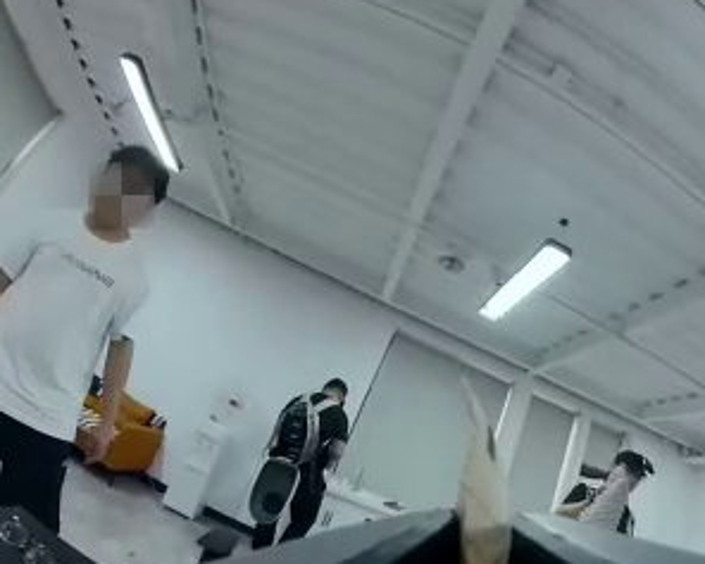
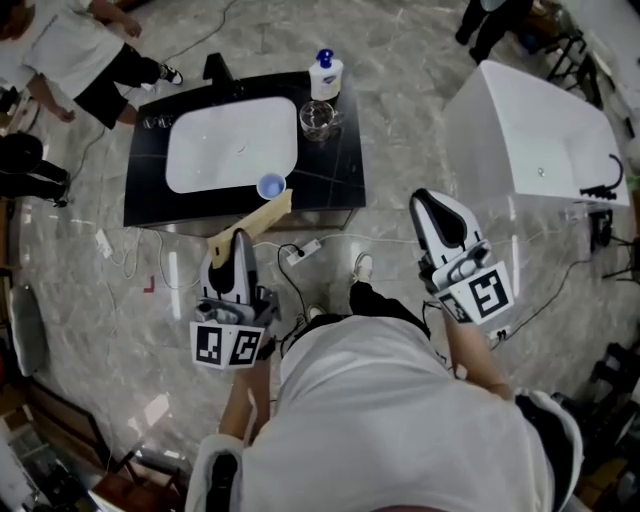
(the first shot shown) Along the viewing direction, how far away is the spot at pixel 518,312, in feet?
10.4
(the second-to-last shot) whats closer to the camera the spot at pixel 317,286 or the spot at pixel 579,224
spot at pixel 579,224
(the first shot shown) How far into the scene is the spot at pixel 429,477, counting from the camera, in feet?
10.8
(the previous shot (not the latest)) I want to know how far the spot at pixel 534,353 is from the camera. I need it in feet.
11.8
